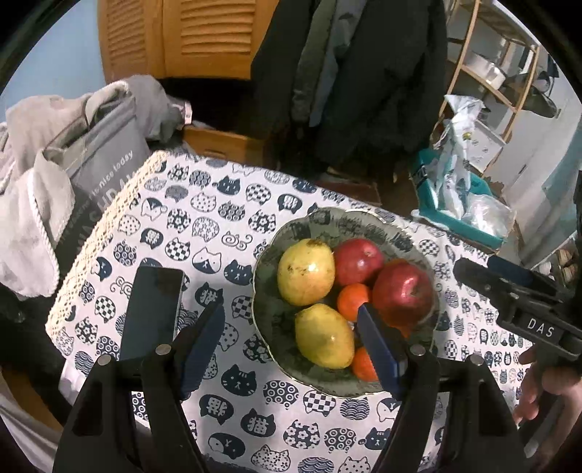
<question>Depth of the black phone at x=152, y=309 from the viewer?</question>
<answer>About 237 millimetres from the camera.</answer>
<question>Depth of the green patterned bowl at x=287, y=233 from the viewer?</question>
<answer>About 320 millimetres from the camera.</answer>
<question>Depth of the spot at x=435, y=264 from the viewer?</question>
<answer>About 315 millimetres from the camera.</answer>
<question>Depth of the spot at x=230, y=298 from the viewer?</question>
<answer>About 277 millimetres from the camera.</answer>
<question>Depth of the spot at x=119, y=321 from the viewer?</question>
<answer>About 222 millimetres from the camera.</answer>
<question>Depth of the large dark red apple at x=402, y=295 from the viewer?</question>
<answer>About 185 millimetres from the camera.</answer>
